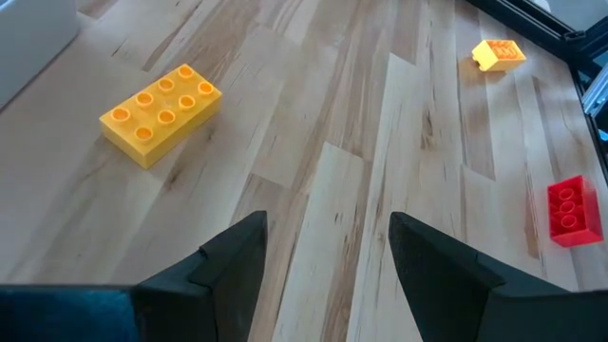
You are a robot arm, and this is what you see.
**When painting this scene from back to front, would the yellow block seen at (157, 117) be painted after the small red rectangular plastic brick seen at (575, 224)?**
yes

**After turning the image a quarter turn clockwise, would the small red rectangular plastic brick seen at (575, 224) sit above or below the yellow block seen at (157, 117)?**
below

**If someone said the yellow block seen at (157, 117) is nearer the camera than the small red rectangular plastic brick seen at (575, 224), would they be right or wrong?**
right

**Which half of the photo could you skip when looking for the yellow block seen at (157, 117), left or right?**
right

